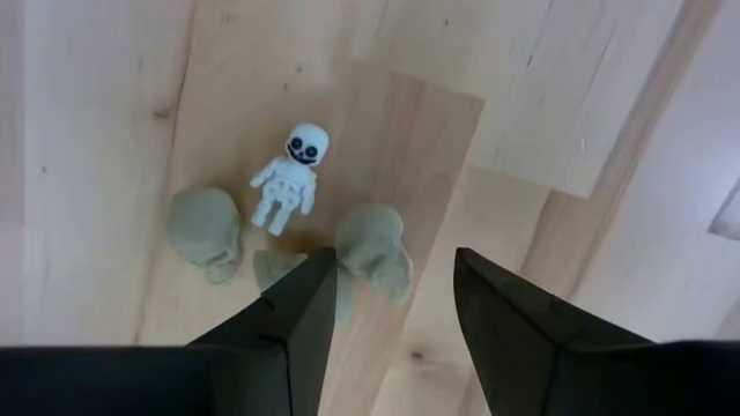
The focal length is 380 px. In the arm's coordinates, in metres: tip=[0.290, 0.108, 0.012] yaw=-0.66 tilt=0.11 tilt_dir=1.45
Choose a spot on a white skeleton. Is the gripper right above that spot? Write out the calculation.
White skeleton: pixel (289, 172)
Where the gripper would land: (403, 266)
Error right in the image ≈ -0.033 m
Error up in the image ≈ 0.028 m
Image right, in the arm's axes = (cos(yaw), sin(yaw)) = (cos(-0.66), sin(-0.66)) = (0.790, -0.613)
Image up, in the arm's axes = (-sin(yaw), cos(yaw)) = (0.613, 0.790)
Move = error right · image right + error up · image up = -0.033 · (0.790, -0.613) + 0.028 · (0.613, 0.790) = (-0.009, 0.042) m
Target = tip + move = (0.290, 0.108) + (-0.009, 0.042) = (0.281, 0.150) m
Length of the move = √((-0.009)² + 0.042²) = 0.043 m
Lined up (within 0.02 m)? 0.043 ≥ 0.02, so no
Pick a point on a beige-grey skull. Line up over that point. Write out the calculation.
Beige-grey skull: pixel (206, 237)
Where the gripper would land: (403, 266)
Error right in the image ≈ -0.057 m
Error up in the image ≈ 0.010 m
Image right, in the arm's axes = (cos(yaw), sin(yaw)) = (cos(-0.66), sin(-0.66)) = (0.790, -0.613)
Image up, in the arm's axes = (-sin(yaw), cos(yaw)) = (0.613, 0.790)
Move = error right · image right + error up · image up = -0.057 · (0.790, -0.613) + 0.010 · (0.613, 0.790) = (-0.039, 0.043) m
Target = tip + move = (0.290, 0.108) + (-0.039, 0.043) = (0.251, 0.151) m
Length of the move = √((-0.039)² + 0.043²) = 0.058 m
Lined up already (within 0.02 m)? 0.058 ≥ 0.02, so no
